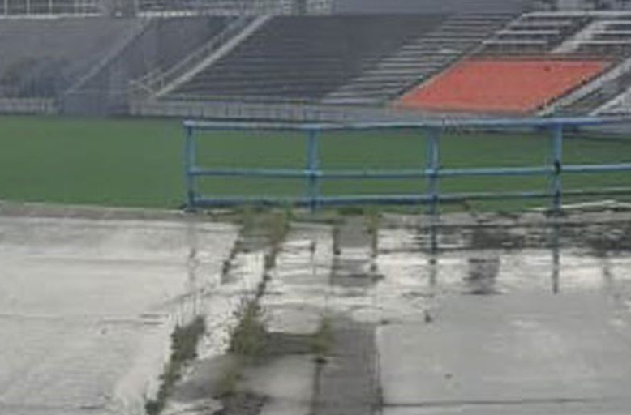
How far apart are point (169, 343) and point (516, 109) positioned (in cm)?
3583

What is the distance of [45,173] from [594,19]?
78.5ft

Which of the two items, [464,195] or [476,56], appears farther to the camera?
[476,56]

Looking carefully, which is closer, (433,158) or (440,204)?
(433,158)

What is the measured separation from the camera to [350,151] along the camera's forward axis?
37.1 metres

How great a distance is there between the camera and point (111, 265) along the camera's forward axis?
1197 cm

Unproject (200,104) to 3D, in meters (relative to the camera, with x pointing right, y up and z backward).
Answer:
(-3.99, 3.57, -54.42)

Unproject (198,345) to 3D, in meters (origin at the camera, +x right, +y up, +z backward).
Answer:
(-0.68, -0.81, -9.11)

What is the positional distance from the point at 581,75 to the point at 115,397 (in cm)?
3939

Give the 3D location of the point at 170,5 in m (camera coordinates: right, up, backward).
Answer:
(-6.49, 9.06, -70.14)

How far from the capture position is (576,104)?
44148 millimetres

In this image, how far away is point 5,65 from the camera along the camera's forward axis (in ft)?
207

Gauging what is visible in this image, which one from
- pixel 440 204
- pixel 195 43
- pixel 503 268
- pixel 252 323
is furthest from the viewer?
pixel 195 43

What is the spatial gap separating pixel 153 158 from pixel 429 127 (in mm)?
21390

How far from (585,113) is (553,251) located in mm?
31055

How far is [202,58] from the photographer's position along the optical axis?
6103 centimetres

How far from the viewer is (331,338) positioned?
9276 millimetres

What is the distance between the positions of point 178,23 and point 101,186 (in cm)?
3476

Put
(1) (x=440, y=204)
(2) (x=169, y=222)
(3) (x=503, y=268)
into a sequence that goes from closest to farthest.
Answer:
1. (3) (x=503, y=268)
2. (2) (x=169, y=222)
3. (1) (x=440, y=204)

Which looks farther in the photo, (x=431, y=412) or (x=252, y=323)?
(x=252, y=323)

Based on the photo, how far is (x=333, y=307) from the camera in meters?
10.2

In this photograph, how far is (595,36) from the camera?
4891cm

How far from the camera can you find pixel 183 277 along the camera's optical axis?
11448 millimetres
